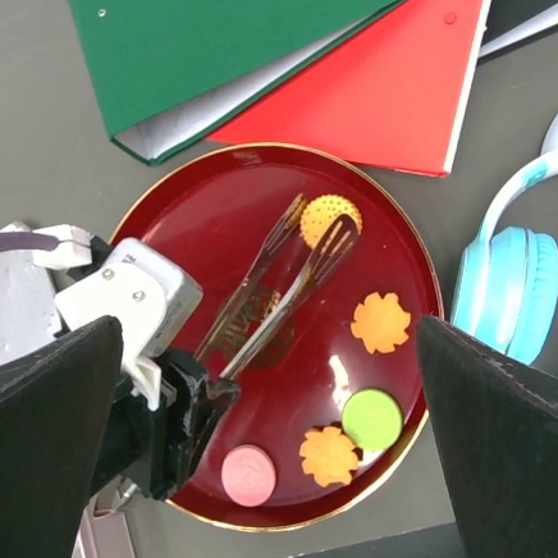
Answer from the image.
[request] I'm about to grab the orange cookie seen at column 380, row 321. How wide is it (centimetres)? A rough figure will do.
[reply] 4 centimeters
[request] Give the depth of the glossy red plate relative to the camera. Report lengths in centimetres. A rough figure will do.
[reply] 44 centimeters
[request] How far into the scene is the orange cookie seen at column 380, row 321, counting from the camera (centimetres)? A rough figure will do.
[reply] 37 centimeters
